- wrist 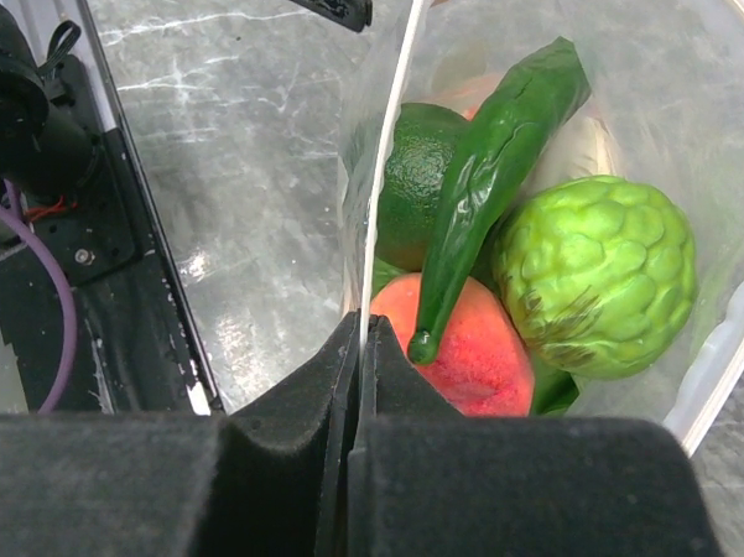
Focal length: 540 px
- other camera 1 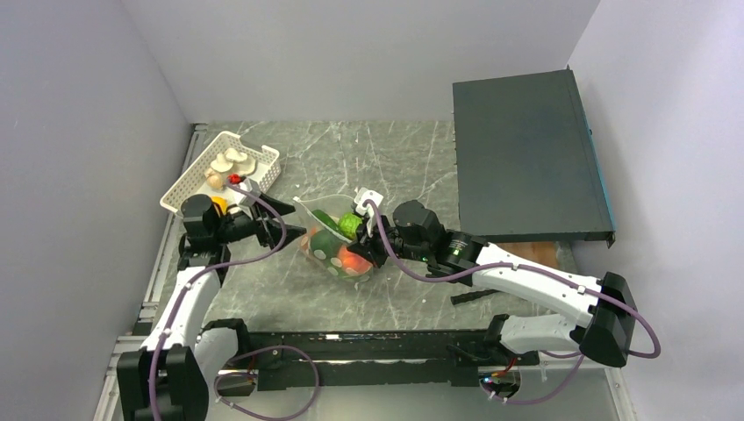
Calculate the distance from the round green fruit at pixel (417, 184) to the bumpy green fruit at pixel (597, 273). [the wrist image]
about 66 millimetres
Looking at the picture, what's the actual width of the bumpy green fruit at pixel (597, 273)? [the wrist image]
about 63 millimetres
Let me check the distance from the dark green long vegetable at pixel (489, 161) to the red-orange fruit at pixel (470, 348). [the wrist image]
about 59 millimetres
